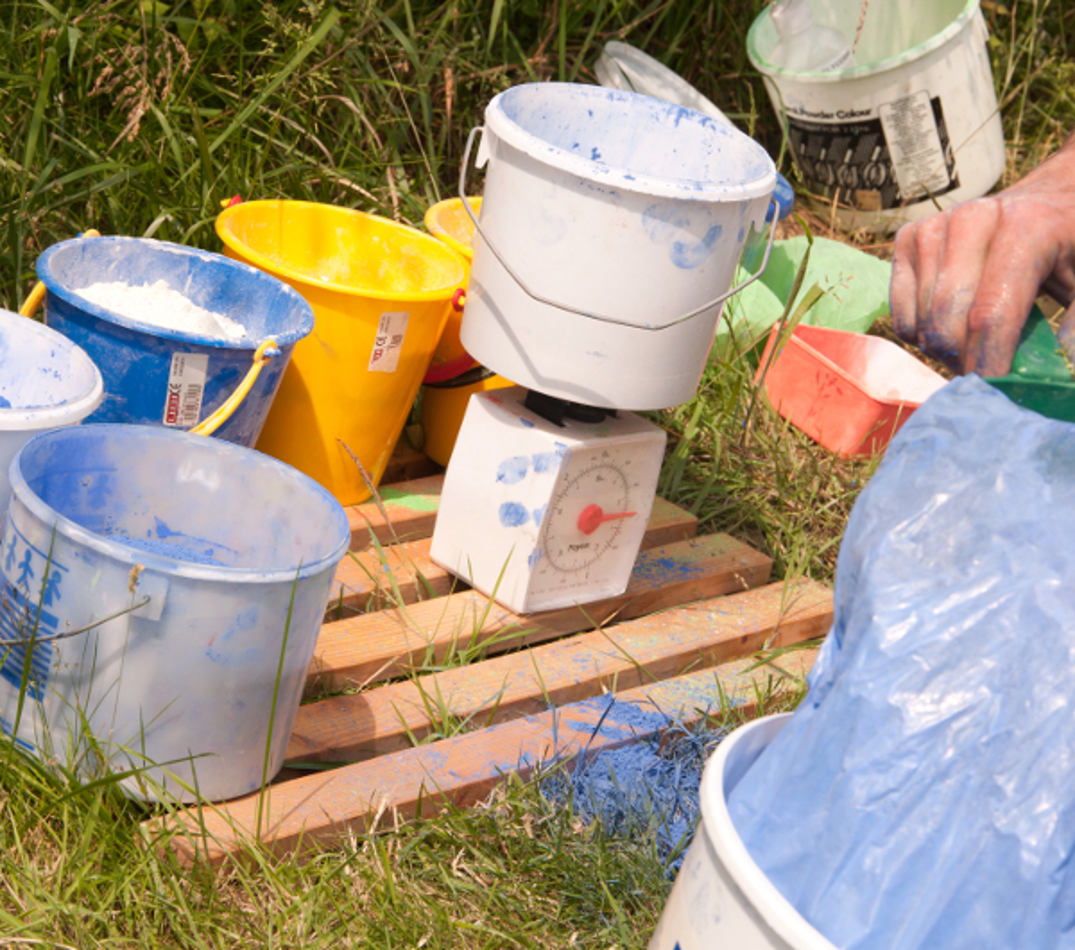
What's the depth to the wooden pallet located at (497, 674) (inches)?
I'd estimate 53.6 inches.
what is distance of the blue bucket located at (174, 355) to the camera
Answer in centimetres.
It's about 129.0 centimetres away.
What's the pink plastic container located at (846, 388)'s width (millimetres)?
Around 120 millimetres across.
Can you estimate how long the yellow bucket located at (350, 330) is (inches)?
around 9.6 inches
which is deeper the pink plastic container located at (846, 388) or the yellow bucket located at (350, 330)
The pink plastic container sits farther back.
